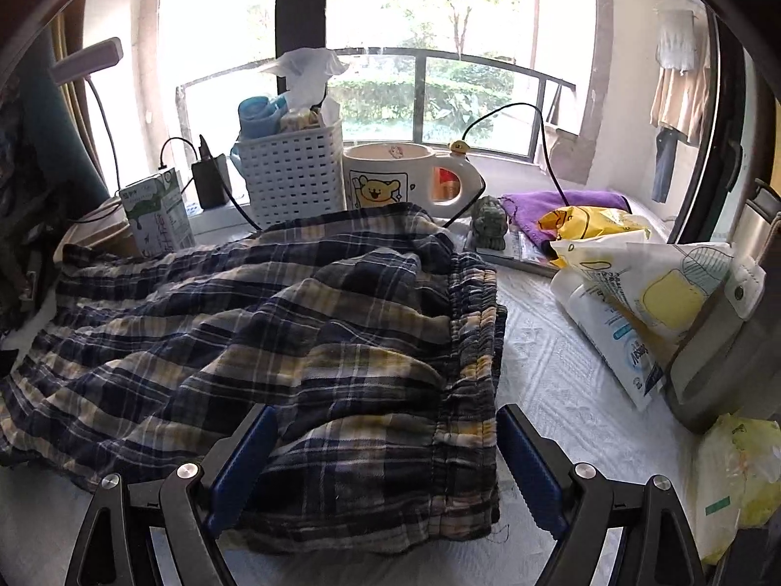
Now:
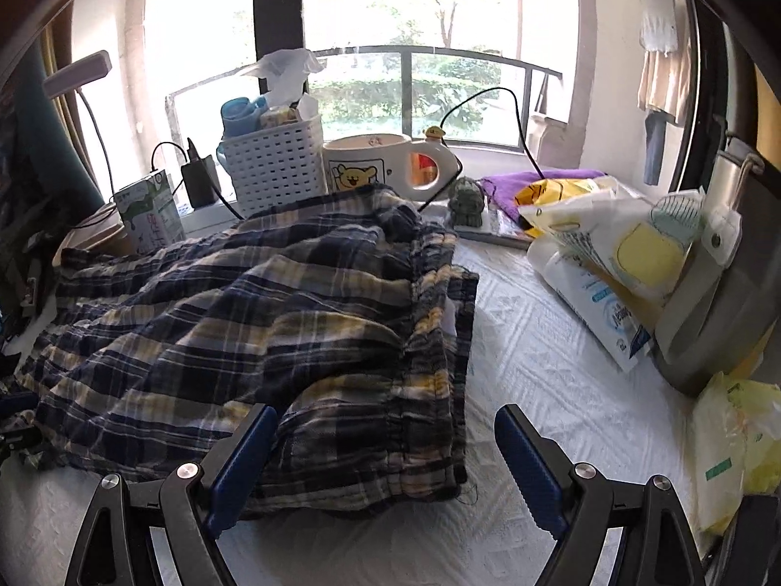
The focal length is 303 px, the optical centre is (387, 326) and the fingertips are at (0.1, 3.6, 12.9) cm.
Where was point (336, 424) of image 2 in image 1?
[384, 467]
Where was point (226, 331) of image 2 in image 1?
[256, 360]
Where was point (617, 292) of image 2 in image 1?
[636, 329]
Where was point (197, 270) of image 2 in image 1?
[217, 284]
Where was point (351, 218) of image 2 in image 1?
[381, 238]
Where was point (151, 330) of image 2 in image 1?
[169, 352]
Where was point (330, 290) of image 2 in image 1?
[366, 320]
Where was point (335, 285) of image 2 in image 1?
[372, 316]
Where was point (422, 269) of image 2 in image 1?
[464, 307]
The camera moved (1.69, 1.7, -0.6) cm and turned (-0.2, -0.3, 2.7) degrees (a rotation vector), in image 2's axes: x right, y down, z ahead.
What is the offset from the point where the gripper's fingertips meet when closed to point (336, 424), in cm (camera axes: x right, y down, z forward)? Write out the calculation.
In image 1: (384, 467)
Lens distortion: too large to triangulate
Estimated depth ≈ 10.3 cm
Right of the camera ≈ -1.8 cm
Down from the camera ≈ 3.5 cm
From the fingertips = (right, down, depth) - fingertips = (-1.8, 3.5, 10.3) - (0.1, 3.6, 12.9) = (-1.9, -0.1, -2.6) cm
Between the fingers? yes
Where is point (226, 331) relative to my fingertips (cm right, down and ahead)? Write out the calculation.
In image 1: (256, 360)
Lens distortion: too large to triangulate
Estimated depth ≈ 13.7 cm
Right of the camera ≈ -8.1 cm
Down from the camera ≈ 0.2 cm
From the fingertips = (right, down, depth) - fingertips = (-8.1, 0.2, 13.7) - (0.1, 3.6, 12.9) = (-8.2, -3.4, 0.8) cm
Between the fingers? no
